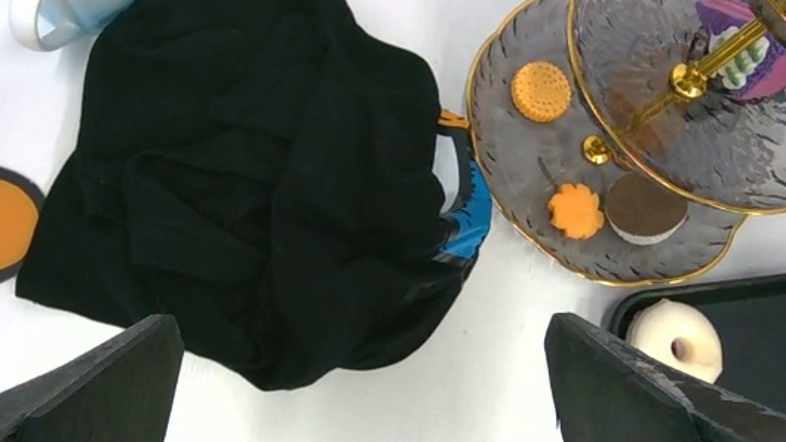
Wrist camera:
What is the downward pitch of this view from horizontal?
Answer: 69°
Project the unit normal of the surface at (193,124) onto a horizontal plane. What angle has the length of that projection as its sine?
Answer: 15°
